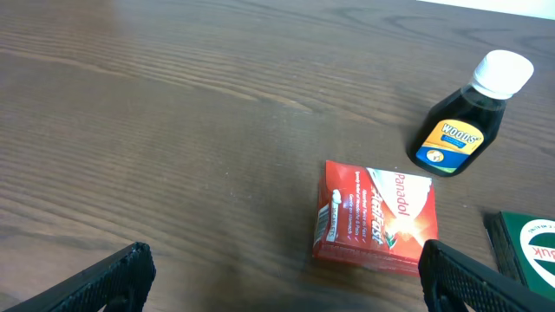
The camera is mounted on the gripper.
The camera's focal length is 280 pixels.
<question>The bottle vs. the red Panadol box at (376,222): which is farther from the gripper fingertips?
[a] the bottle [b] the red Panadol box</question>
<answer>[a] the bottle</answer>
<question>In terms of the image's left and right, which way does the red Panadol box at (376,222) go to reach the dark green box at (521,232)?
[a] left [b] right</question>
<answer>[b] right</answer>
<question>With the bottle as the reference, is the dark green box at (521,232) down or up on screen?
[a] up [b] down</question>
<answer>[b] down</answer>
